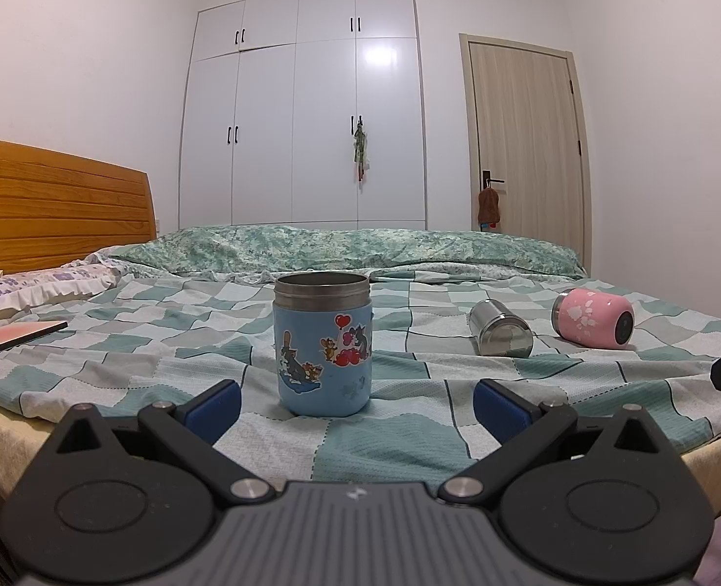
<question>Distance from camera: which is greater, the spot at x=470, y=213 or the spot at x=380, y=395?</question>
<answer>the spot at x=470, y=213</answer>
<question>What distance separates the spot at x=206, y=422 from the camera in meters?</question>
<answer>approximately 0.11 m</answer>
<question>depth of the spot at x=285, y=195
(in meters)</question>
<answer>approximately 2.32 m</answer>
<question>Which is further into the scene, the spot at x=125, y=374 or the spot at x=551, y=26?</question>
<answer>the spot at x=551, y=26</answer>
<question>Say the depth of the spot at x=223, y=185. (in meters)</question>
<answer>approximately 2.34 m</answer>
